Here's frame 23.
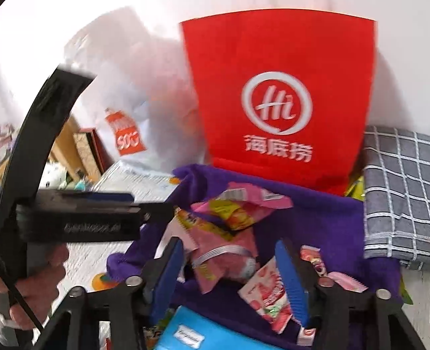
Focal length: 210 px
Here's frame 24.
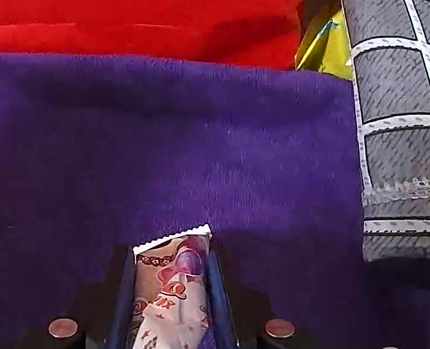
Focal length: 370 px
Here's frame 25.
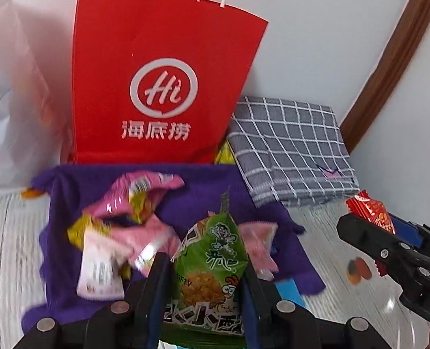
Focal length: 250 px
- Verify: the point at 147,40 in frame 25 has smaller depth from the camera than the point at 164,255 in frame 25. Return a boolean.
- false
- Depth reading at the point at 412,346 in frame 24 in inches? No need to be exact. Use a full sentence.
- The image puts the point at 412,346 in frame 24 at a depth of 5 inches.
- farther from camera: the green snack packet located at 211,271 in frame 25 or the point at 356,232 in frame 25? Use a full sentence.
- Given the green snack packet located at 211,271 in frame 25 and the point at 356,232 in frame 25, the farther one from the lens is the point at 356,232 in frame 25.
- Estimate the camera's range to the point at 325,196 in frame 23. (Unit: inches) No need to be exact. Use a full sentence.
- The range from the camera to the point at 325,196 in frame 23 is 10 inches.
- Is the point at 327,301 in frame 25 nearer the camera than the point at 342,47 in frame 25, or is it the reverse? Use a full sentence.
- Comparing the point at 327,301 in frame 25 and the point at 342,47 in frame 25, the smaller distance from the camera belongs to the point at 327,301 in frame 25.
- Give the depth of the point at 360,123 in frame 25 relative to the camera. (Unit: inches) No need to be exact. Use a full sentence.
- The point at 360,123 in frame 25 has a depth from the camera of 25 inches.
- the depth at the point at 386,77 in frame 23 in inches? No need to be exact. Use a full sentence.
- The camera sees the point at 386,77 in frame 23 at a depth of 8 inches.
